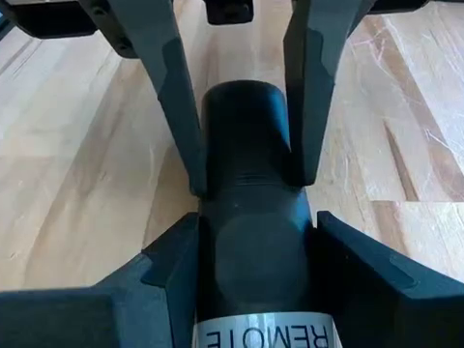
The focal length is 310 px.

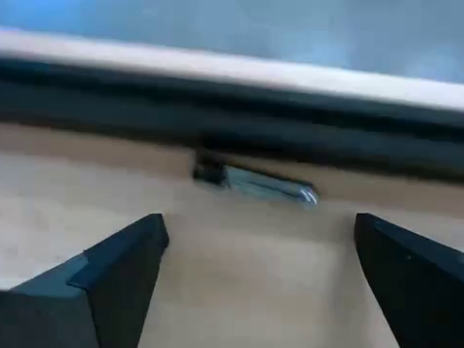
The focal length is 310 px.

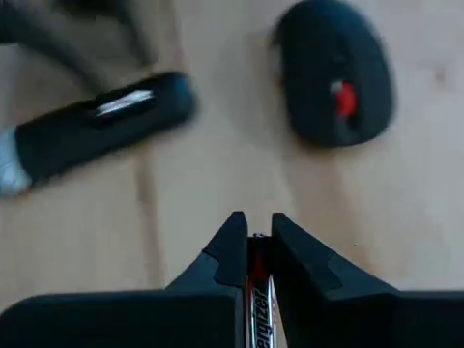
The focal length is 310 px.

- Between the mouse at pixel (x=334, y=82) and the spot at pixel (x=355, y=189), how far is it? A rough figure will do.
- Best guess: 6 cm.
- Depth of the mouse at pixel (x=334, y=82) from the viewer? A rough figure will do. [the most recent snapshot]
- Looks like 16 cm.
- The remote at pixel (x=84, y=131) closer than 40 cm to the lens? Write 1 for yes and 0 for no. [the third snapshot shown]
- 1
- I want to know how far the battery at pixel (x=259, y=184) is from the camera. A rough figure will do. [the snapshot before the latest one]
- Around 11 cm.
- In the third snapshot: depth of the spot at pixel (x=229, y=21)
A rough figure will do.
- Roughly 22 cm from the viewpoint.
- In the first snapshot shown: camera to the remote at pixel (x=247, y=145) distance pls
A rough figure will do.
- It's roughly 11 cm from the lens.
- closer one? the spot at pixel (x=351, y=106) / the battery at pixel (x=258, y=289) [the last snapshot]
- The nearer one is the battery at pixel (x=258, y=289).
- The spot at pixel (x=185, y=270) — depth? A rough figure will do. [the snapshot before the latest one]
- Roughly 11 cm from the viewpoint.
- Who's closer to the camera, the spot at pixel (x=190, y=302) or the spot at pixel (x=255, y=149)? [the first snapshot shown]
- Looks like the spot at pixel (x=190, y=302).
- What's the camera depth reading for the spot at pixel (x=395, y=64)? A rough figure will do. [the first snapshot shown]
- Close to 18 cm.
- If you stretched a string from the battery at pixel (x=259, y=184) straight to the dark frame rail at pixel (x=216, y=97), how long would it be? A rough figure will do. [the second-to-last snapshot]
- Roughly 3 cm.
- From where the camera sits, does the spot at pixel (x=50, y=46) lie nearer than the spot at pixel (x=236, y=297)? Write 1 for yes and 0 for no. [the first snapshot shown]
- 0
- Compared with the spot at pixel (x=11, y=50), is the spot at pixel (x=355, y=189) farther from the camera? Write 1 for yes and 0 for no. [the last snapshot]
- 0
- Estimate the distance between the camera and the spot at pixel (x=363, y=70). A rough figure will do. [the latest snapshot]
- Roughly 16 cm from the viewpoint.
